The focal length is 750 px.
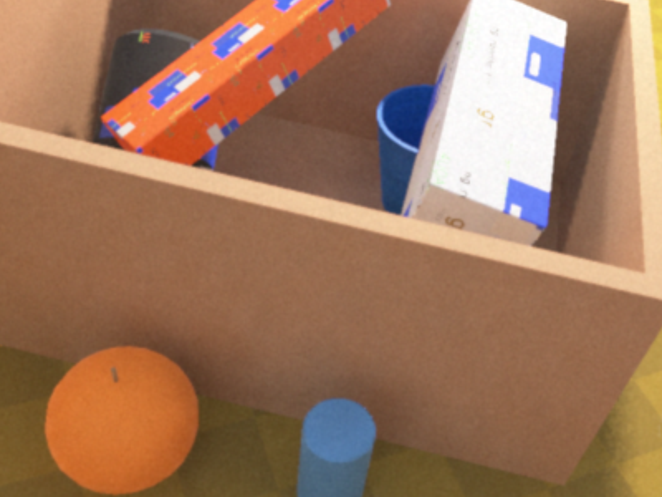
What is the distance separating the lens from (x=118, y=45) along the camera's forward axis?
52.6cm

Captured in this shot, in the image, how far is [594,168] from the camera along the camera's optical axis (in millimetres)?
507

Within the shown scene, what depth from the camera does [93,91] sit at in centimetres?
58.9

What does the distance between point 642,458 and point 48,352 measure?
0.377m

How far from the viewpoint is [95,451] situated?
1.241ft

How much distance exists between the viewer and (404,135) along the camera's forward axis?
1.965ft

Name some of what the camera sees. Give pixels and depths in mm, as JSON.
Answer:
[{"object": "cylinder", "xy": [335, 458], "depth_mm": 372}, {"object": "box", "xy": [250, 58], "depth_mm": 463}]

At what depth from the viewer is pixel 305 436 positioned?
0.379 m

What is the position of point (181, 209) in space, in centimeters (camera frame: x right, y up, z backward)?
(-7.0, 1.8, -36.2)

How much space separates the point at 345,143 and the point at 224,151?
10.3cm

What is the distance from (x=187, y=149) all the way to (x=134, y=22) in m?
0.216

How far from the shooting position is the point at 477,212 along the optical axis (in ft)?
1.335

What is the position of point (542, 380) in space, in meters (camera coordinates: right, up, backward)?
(0.109, -0.068, -0.381)

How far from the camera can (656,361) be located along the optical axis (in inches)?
20.26
